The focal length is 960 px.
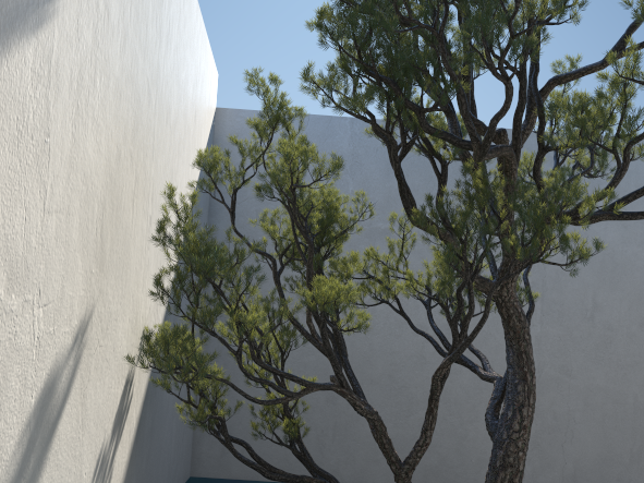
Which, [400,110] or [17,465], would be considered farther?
[400,110]

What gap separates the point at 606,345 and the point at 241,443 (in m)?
3.85

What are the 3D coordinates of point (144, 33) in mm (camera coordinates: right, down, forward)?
(-735, -856, 4081)

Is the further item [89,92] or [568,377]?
[568,377]

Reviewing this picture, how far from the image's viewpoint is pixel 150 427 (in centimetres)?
487

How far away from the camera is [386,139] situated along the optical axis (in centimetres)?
414

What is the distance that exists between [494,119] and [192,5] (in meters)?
2.72

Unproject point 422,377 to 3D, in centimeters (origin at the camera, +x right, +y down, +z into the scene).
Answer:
(75, 102, 713)

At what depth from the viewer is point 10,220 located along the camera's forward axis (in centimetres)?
235

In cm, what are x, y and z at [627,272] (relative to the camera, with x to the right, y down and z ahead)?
(230, 23, 727)

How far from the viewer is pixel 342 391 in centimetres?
388

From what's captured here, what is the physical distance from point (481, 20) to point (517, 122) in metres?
0.66

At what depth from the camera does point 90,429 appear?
11.2ft

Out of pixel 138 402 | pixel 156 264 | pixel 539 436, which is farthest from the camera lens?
pixel 539 436

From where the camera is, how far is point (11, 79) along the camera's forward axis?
2314 millimetres

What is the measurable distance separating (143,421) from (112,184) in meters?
1.49

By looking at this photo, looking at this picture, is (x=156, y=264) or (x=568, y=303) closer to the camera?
(x=156, y=264)

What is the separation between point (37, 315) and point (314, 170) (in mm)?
1248

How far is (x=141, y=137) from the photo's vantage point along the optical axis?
4.13 meters

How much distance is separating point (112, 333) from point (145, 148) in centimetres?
93

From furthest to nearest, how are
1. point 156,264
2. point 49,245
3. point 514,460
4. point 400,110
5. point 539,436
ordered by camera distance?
point 539,436, point 156,264, point 514,460, point 400,110, point 49,245

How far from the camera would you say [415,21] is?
10.7ft

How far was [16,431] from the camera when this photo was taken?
248 centimetres
